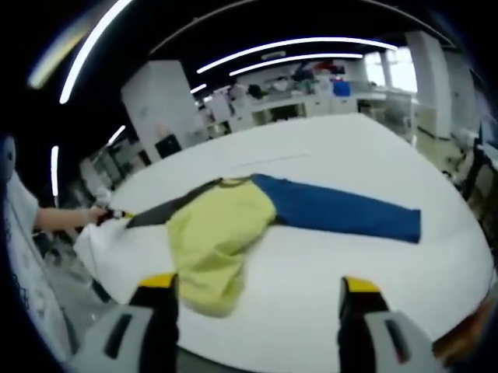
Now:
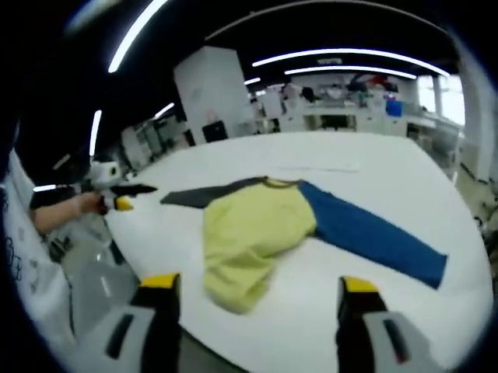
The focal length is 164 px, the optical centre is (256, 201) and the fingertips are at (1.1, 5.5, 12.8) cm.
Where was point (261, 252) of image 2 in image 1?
[228, 250]
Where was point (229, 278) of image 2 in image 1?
[202, 283]
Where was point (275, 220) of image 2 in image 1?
[236, 217]
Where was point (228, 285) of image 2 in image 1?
[202, 290]
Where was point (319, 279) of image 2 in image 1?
[292, 263]
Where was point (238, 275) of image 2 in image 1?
[210, 278]
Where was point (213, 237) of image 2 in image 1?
[180, 247]
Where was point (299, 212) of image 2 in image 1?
[257, 204]
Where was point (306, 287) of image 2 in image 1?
[281, 274]
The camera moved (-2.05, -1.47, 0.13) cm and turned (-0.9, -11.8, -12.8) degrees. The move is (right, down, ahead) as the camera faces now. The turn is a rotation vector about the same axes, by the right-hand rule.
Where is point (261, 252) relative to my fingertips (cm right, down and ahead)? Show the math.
Same point in image 1: (228, 250)
Lens distortion: too large to triangulate
Depth by eye ≈ 26.8 cm
Right of the camera ≈ 0.9 cm
Down from the camera ≈ 8.8 cm
From the fingertips = (right, down, depth) - fingertips = (0.9, 8.8, 26.8) - (1.1, 5.5, 12.8) = (-0.2, 3.3, 14.0) cm
Would closing now pinch that exact spot? no
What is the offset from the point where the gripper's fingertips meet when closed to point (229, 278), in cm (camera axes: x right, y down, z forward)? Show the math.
Same point in image 1: (202, 283)
Lens distortion: too large to triangulate
Depth by eye ≈ 23.5 cm
Right of the camera ≈ -4.2 cm
Down from the camera ≈ 12.2 cm
From the fingertips = (right, down, depth) - fingertips = (-4.2, 12.2, 23.5) - (1.1, 5.5, 12.8) = (-5.3, 6.7, 10.7) cm
Would closing now pinch that exact spot? no
